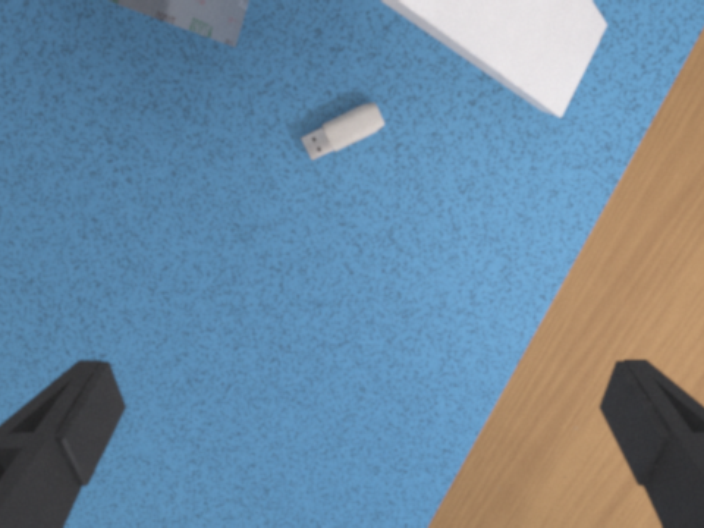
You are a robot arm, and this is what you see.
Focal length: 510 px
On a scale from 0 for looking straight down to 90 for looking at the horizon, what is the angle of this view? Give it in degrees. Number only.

19

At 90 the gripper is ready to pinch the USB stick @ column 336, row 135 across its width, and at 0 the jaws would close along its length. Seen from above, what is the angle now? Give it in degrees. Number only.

25

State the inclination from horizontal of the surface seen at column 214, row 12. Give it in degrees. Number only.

90

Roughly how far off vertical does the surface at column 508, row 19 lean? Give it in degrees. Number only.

42

